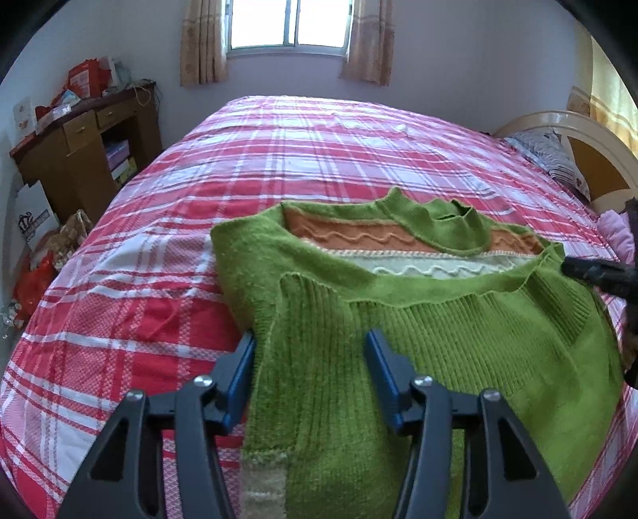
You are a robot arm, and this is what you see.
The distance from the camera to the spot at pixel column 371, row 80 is 140.5 centimeters.
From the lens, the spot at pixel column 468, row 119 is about 160.4 centimeters away.
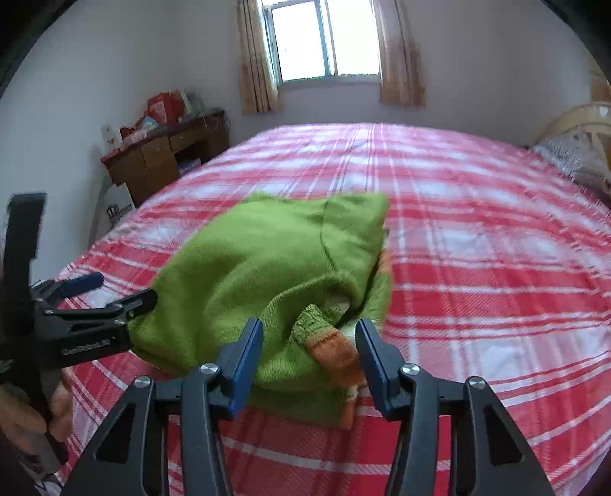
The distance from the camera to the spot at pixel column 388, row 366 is 7.4 centimeters.
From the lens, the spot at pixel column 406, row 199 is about 35.8 centimeters away.
